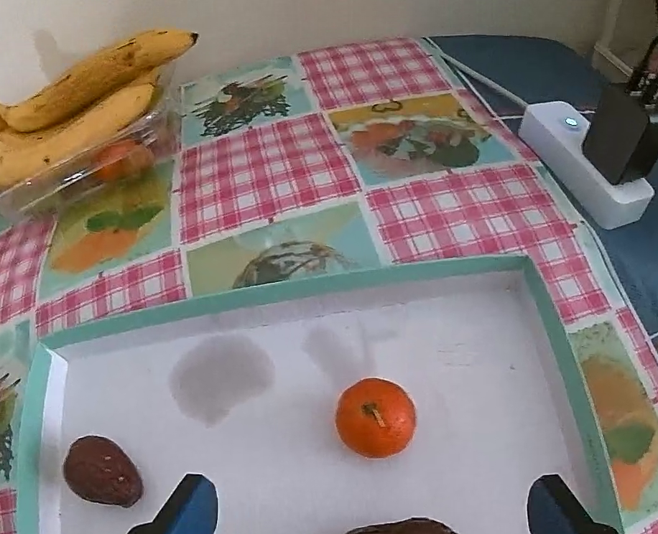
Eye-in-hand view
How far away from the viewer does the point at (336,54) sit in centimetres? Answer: It's 42.8 centimeters away.
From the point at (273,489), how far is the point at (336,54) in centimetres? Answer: My estimate is 40.8 centimeters.
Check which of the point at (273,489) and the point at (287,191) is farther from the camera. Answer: The more distant is the point at (287,191).
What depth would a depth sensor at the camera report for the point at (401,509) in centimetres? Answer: Roughly 18.0 centimeters.
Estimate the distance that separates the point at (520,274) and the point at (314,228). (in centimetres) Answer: Around 12.8 centimeters.
